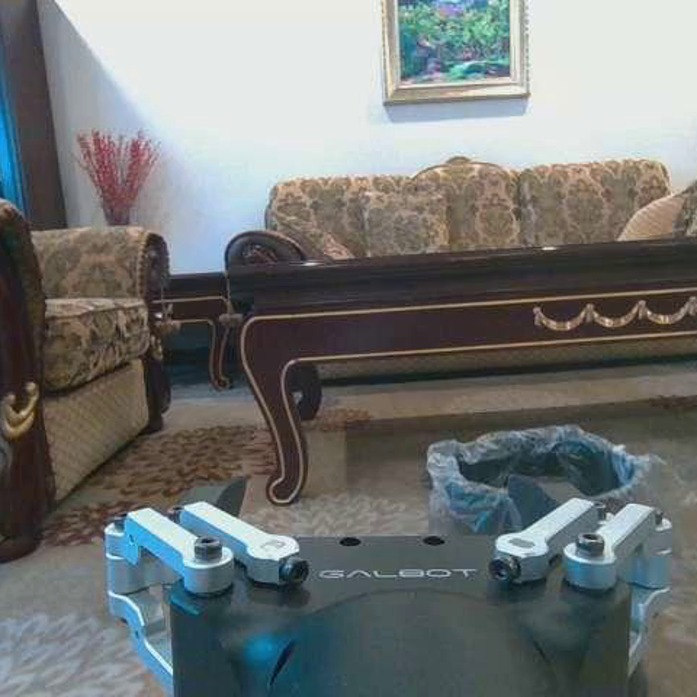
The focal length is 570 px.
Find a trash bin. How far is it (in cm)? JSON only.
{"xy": [561, 463], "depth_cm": 72.5}
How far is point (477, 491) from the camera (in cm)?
57.9
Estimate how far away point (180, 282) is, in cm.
240.0
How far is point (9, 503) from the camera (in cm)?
102.8
